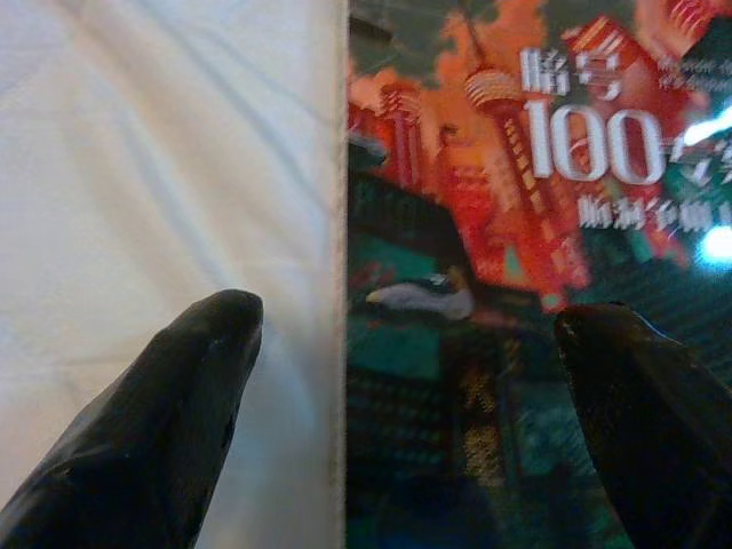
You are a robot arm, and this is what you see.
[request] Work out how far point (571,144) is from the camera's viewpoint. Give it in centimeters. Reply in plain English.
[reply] It's about 13.9 cm away.
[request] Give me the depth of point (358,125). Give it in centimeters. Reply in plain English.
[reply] Roughly 13.2 cm.
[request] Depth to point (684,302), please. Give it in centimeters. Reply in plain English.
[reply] Around 13.1 cm.
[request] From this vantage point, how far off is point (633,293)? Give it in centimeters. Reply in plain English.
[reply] Its depth is about 12.9 cm.
